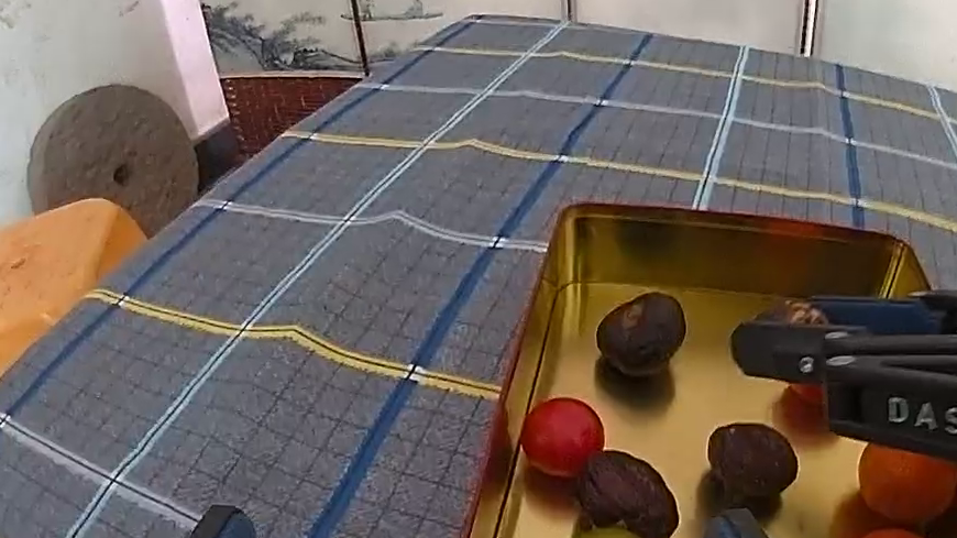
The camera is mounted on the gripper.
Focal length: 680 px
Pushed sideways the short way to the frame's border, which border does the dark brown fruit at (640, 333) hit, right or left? right
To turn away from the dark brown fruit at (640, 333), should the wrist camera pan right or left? left
